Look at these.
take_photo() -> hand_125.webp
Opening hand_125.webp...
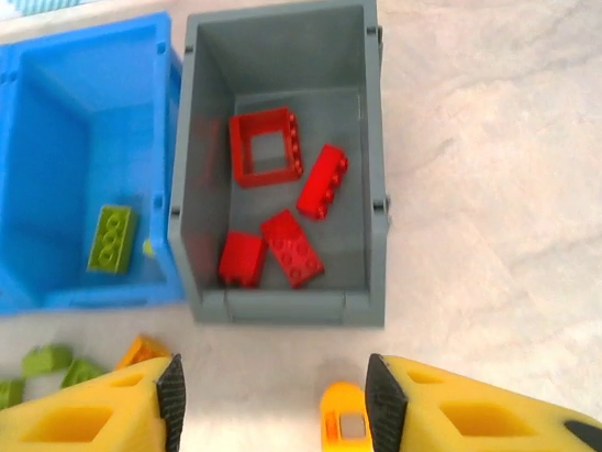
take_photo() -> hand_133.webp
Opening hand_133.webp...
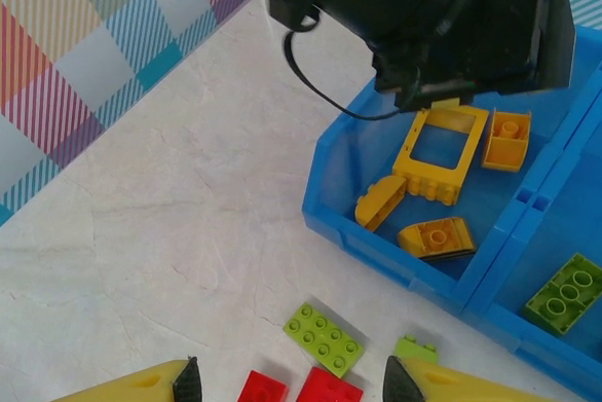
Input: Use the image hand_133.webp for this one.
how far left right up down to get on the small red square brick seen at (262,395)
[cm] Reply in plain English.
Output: The planar move that aligns the end effector with the small red square brick seen at (262,395) is 2.0 cm left and 18.9 cm down.
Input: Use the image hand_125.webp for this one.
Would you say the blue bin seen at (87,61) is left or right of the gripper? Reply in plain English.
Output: Measured against the claw, the blue bin seen at (87,61) lies left.
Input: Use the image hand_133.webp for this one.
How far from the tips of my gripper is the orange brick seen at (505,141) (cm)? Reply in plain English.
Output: Distance from the fingertips to the orange brick seen at (505,141): 35.5 cm.
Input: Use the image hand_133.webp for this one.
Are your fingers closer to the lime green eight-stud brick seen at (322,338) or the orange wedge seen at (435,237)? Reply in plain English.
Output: If you compare the lime green eight-stud brick seen at (322,338) and the orange wedge seen at (435,237), the one nearest the gripper jaws is the lime green eight-stud brick.
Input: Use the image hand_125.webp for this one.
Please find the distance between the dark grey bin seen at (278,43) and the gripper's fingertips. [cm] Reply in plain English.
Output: The dark grey bin seen at (278,43) sits 33.2 cm from the gripper's fingertips.
